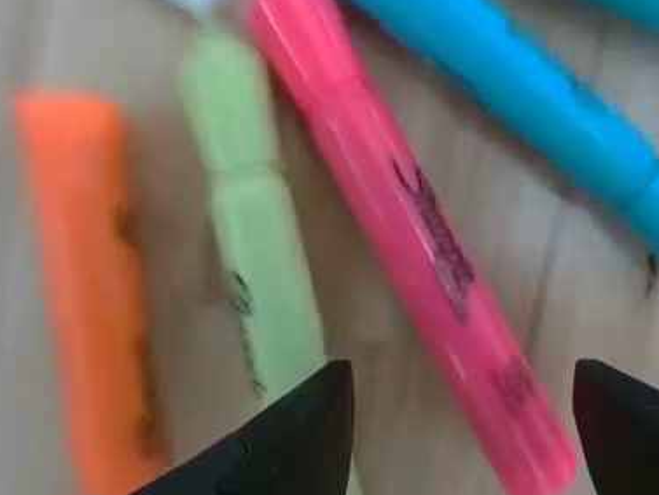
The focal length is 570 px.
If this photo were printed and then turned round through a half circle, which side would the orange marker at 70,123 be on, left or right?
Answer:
Right.
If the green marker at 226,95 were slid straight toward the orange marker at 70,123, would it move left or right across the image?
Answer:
Left.
